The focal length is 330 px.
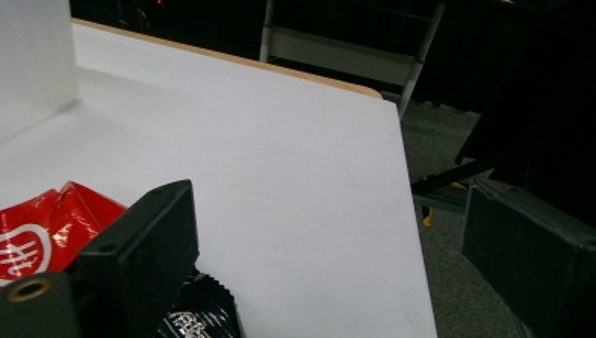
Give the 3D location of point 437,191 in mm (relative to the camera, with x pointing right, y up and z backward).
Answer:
(585, -95, -1362)

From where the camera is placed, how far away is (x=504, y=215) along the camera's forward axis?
0.257 ft

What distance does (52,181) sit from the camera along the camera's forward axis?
0.660 feet

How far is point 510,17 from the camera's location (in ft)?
3.14

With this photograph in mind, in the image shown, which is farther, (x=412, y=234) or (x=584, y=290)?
(x=412, y=234)

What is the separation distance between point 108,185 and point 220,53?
31.5cm

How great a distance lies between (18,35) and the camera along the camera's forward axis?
0.20 m

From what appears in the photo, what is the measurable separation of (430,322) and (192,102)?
260 mm

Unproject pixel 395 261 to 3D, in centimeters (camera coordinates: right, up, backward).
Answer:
(5.9, -5.6, -19.8)

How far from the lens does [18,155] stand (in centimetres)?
21.3

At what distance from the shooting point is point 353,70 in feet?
5.52

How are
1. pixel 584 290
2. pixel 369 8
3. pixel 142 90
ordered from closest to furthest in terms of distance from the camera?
pixel 584 290, pixel 142 90, pixel 369 8

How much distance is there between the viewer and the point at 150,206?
0.233 ft

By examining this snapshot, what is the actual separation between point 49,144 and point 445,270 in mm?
1143

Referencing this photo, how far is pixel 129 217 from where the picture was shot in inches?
2.66

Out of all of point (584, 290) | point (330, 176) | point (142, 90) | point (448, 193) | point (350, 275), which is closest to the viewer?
point (584, 290)

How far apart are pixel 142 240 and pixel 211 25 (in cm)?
181.5

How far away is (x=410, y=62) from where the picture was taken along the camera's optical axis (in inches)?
62.87

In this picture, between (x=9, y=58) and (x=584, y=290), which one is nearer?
(x=584, y=290)

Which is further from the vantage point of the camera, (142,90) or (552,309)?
(142,90)

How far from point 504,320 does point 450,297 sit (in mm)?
164

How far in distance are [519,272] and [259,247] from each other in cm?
13.7

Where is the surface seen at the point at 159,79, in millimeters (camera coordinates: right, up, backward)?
(-140, 90, -333)
